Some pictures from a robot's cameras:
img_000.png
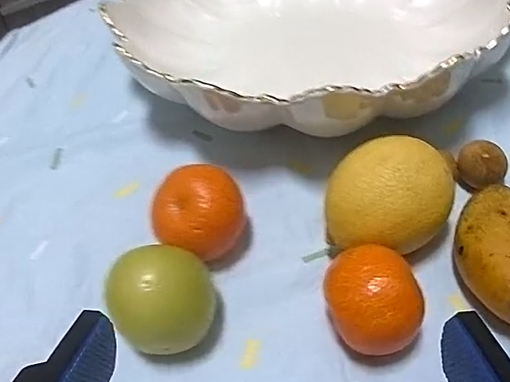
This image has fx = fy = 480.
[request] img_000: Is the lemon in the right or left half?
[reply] Right.
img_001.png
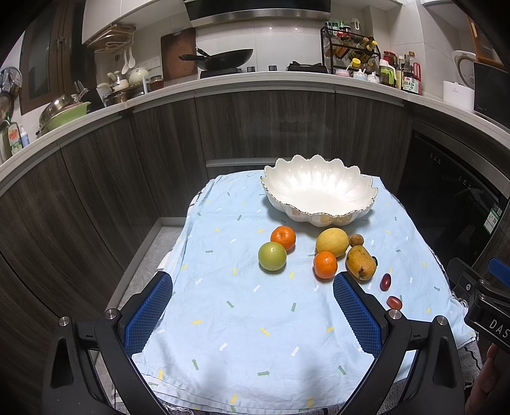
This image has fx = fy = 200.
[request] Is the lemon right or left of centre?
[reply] Right.
